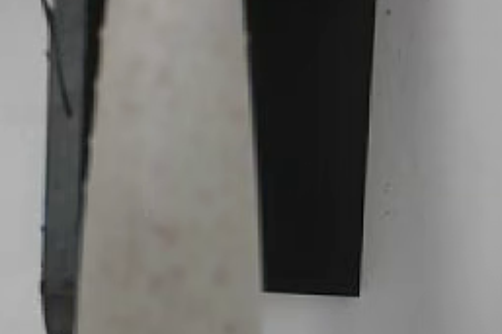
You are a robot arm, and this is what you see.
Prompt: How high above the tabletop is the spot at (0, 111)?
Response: 0.0 cm

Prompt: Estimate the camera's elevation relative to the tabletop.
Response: 24.3 cm

